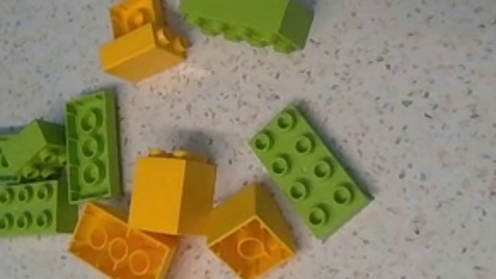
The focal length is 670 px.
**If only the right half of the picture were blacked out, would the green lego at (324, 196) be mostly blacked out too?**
yes

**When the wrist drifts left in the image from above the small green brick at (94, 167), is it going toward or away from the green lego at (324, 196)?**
away from

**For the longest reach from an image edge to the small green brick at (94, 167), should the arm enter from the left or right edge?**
right

